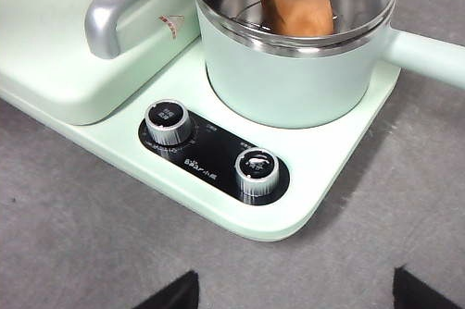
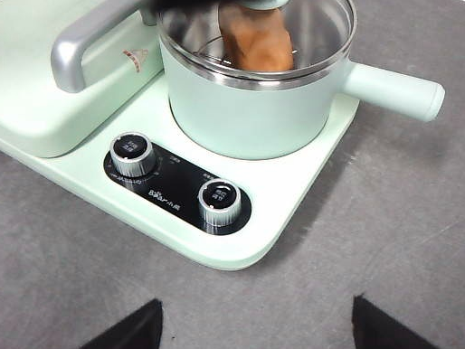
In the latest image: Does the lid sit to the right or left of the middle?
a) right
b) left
a
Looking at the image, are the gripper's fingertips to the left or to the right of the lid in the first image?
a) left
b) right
b
